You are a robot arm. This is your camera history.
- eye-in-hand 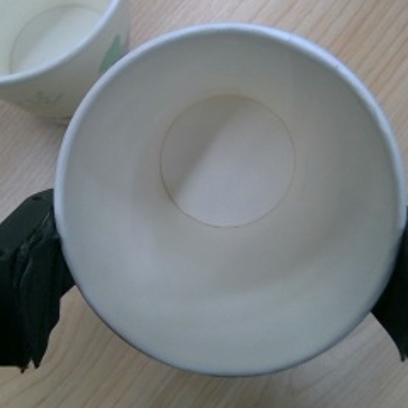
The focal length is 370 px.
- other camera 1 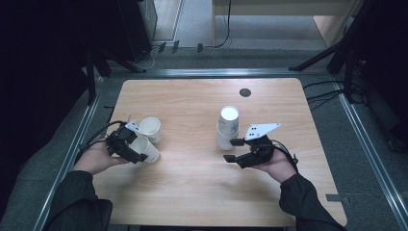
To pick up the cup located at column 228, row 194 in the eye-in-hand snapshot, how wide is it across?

My estimate is 74 millimeters.

